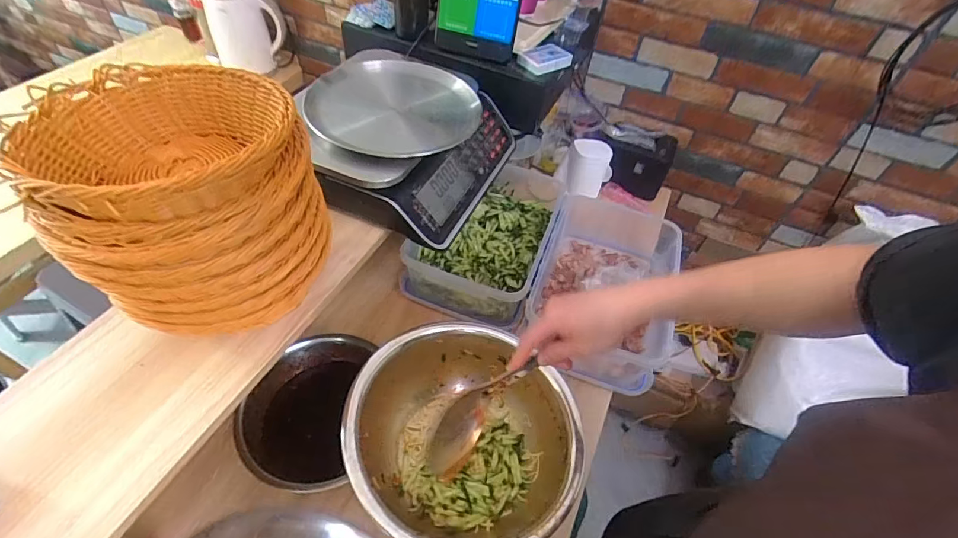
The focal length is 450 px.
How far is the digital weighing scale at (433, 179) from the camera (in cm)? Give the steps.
Opposite edges: (310, 147), (514, 147)
True size ≈ 31.8 cm
Apparent size = 514 - 310 = 204 px
Depth = focal length × true size / apparent size = 450 × 31.8 / 204 = 70.1 cm
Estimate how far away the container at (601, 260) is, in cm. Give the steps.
Opposite edges: (639, 211), (581, 380)
True size ≈ 34.7 cm
Apparent size = √((639 - 581)² + (380 - 211)²) = 179 px
Depth = focal length × true size / apparent size = 450 × 34.7 / 179 = 87.2 cm
